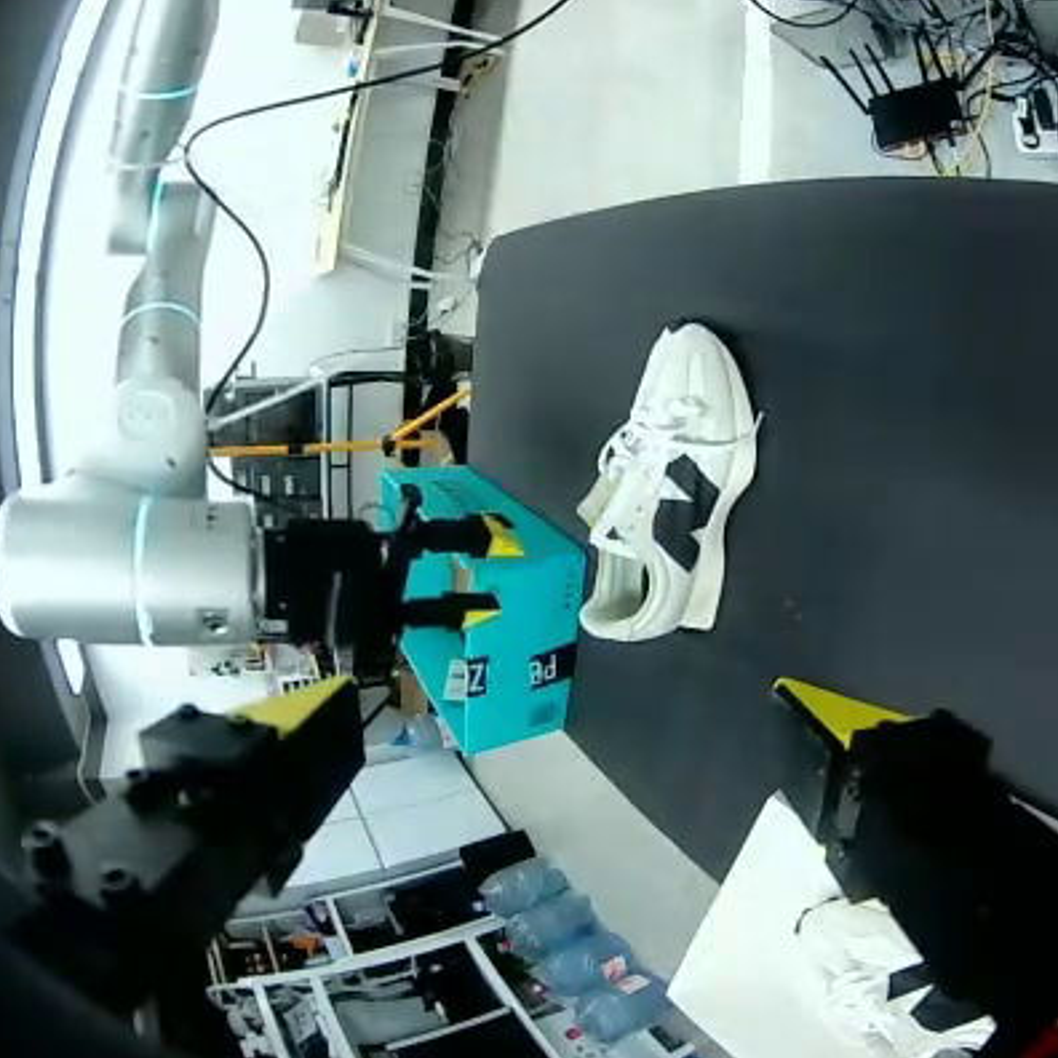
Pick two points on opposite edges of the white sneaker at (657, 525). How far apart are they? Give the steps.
Actual size ≈ 27.8 cm
Opposite edges: (627, 639), (709, 329)
Size in pixels = √((709 − 627)² + (639 − 329)²) = 321 px
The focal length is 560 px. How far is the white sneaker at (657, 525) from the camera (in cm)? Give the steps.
Depth = focal length × actual size / size in pixels = 560 × 27.8 / 321 = 48.5 cm
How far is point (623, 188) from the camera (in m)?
1.742
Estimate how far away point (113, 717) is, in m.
2.778
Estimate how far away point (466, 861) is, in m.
2.498
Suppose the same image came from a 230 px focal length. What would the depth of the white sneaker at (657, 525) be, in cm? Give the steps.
Depth = focal length × actual size / size in pixels = 230 × 27.8 / 321 = 19.9 cm
